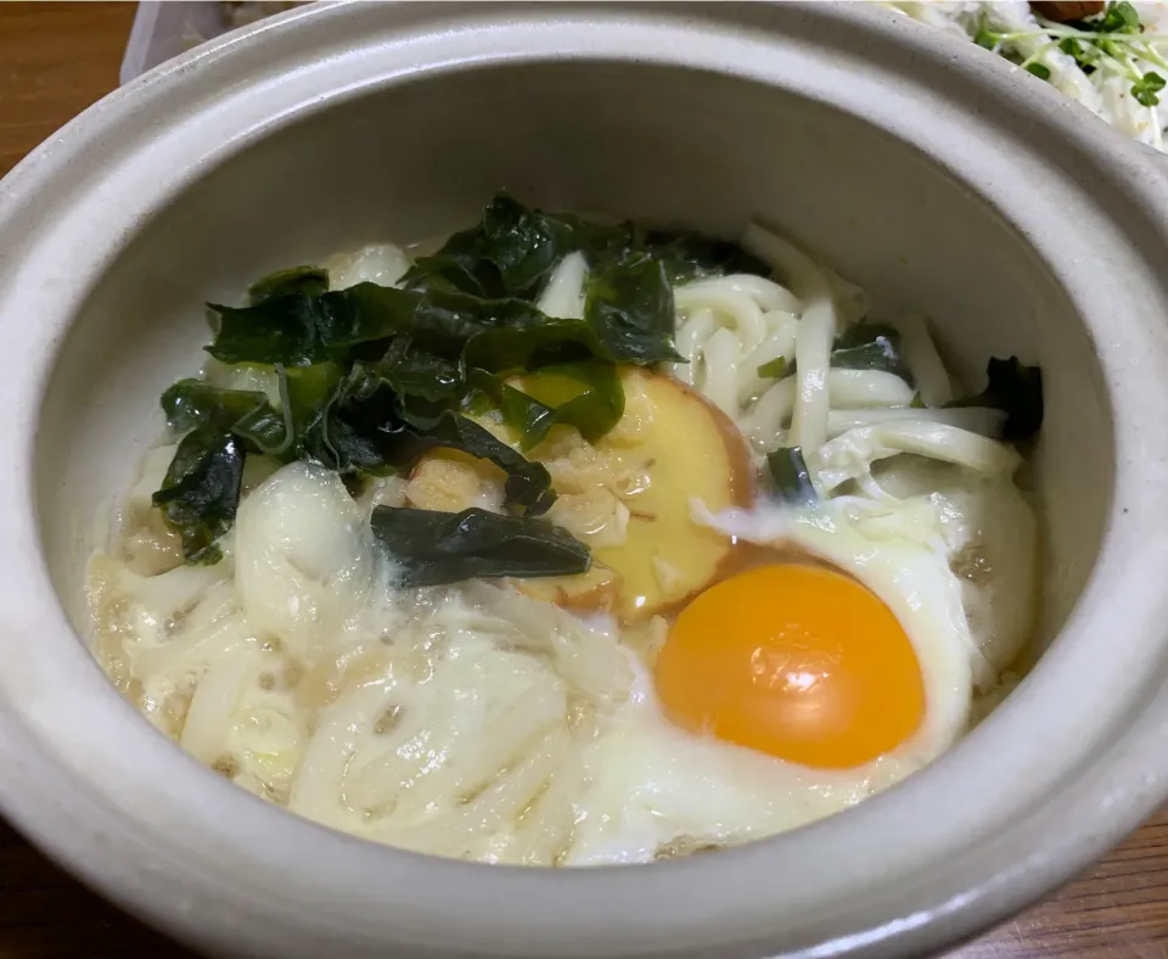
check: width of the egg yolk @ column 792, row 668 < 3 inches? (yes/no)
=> Yes.
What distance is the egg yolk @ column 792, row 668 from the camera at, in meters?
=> 0.222 meters, roughly.
